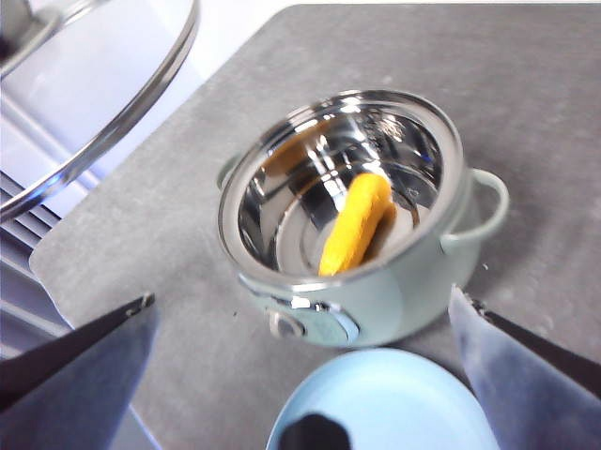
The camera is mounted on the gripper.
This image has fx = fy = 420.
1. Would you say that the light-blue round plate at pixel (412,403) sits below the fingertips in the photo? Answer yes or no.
yes
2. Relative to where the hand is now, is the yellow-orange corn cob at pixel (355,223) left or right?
right
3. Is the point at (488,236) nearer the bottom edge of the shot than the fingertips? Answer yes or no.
no
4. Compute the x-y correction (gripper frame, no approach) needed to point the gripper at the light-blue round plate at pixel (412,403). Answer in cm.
right 9.2 cm / down 20.8 cm
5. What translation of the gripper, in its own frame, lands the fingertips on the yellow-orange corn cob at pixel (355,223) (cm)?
right 4.7 cm / down 7.7 cm / forward 26.9 cm
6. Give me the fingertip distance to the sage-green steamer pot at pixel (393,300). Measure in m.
0.225 m
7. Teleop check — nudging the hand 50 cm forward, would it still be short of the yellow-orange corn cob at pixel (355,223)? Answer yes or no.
no
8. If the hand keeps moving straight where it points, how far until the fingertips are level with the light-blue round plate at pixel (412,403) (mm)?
173 mm
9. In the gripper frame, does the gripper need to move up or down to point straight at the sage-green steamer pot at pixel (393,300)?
down
